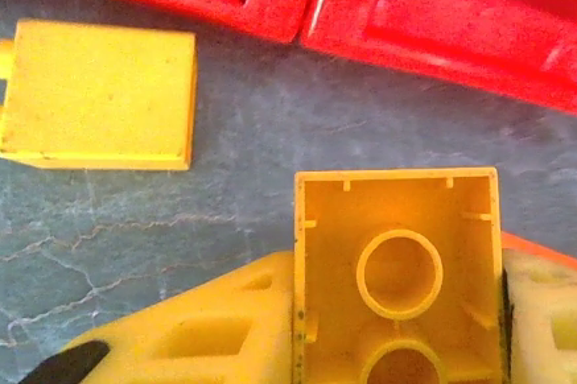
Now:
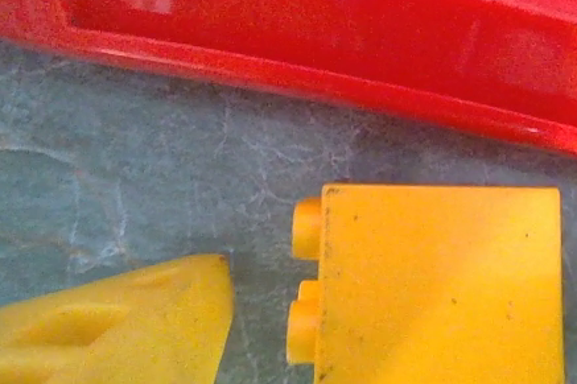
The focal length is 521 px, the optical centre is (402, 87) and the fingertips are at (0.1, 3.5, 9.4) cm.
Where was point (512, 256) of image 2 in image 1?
[155, 73]
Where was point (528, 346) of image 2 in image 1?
[161, 128]
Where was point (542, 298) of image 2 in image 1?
[174, 100]
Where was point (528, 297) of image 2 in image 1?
[164, 99]
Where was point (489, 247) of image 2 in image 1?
[138, 67]
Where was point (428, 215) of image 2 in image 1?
[96, 44]
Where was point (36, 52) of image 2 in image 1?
out of view
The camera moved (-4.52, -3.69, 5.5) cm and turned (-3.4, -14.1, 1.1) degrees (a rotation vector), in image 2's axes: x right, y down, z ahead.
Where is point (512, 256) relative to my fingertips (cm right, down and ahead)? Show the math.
In image 1: (155, 73)
Lens distortion: small
Corrected for the turn = (155, 73) rotated by (3.4, 14.1, -1.1) degrees = (297, 47)
Disparity in x = 297 − 512 = -215 px
Pixels from centre = 297 − 402 = -105 px
Depth = (focal length × move right − pixels from centre × move ahead) / disparity = (521 × (-4.52) − (-105) × 5.5) / (-215) = (-2354.92 − (-577.5)) / (-215) = -1777.42 / (-215) = 8.3 cm
Right of the camera = (x − centre x) × depth / focal length = (512 − 402) × 8.3 / 521 = 1.8 cm
Down from the camera = (y − centre y) × depth / focal length = (256 − 87) × 8.3 / 521 = 2.7 cm
Offset = (right, down, depth) − fingertips = (1.8, 2.7, 8.3) − (0.1, 3.5, 9.4) = (1.7, -0.8, -1.1) cm
Would closing now pinch that exact spot? maybe
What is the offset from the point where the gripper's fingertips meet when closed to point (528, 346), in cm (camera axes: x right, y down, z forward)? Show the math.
In image 1: (161, 128)
Lens distortion: small
Corrected for the turn = (161, 128) rotated by (3.4, 14.1, -1.1) degrees = (304, 98)
Disparity in y = 98 − 346 = -248 px
Pixels from centre = 98 − 87 = 11 px
Depth = (focal length × move down − pixels from centre × move ahead) / disparity = (521 × (-3.69) − 11 × 5.5) / (-248) = (-1922.49 − 60.5) / (-248) = -1982.99 / (-248) = 8.0 cm
Right of the camera = (x − centre x) × depth / focal length = (528 − 402) × 8.0 / 521 = 1.9 cm
Down from the camera = (y − centre y) × depth / focal length = (346 − 87) × 8.0 / 521 = 4.0 cm
Offset = (right, down, depth) − fingertips = (1.9, 4.0, 8.0) − (0.1, 3.5, 9.4) = (1.8, 0.5, -1.4) cm
Would closing now pinch that exact spot? yes
